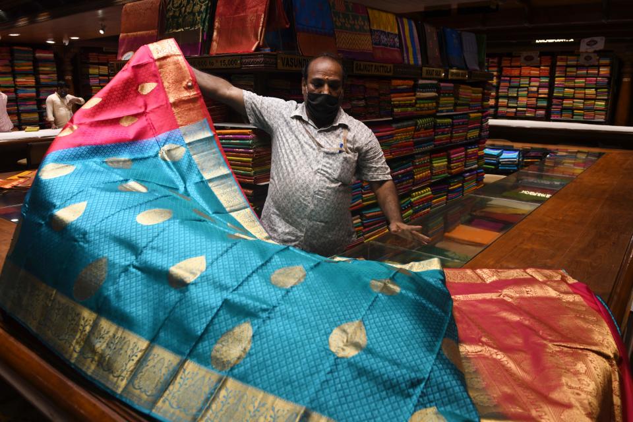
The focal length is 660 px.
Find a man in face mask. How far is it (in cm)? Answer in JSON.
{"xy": [314, 161], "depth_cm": 232.7}
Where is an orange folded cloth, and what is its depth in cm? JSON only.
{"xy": [471, 235], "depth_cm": 247.2}
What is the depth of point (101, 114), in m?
1.488
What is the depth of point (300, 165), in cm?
234.0
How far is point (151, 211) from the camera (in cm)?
131.4
